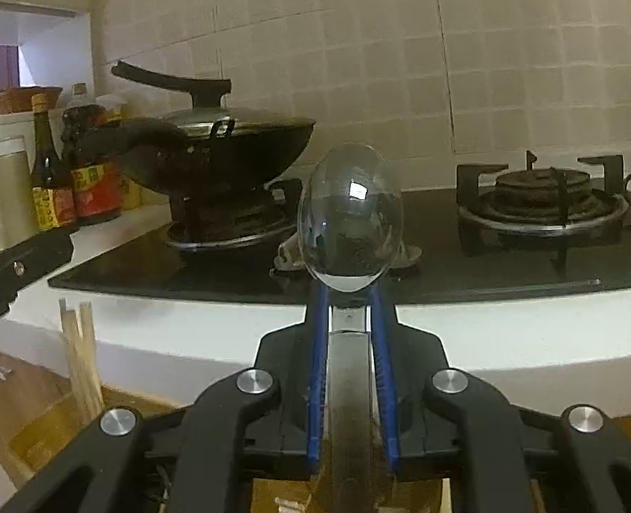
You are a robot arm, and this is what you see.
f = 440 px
Give me the range from the camera to point (253, 451). Measure in meters. A rough figure will do. Format: JSON
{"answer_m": 0.07}
How far off is point (266, 416) from point (543, 478)? Measure in meters. A rough figure will do. Format: JSON
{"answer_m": 0.05}
Need the farther of point (266, 416) and point (554, 284) from the camera. Format: JSON
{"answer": "point (554, 284)"}
Compared with point (364, 163), is point (543, 478) farther from the camera? Format: JSON
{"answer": false}
Estimate the camera's range to point (461, 433). Measure in meters. A rough figure will do. Format: JSON
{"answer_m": 0.07}
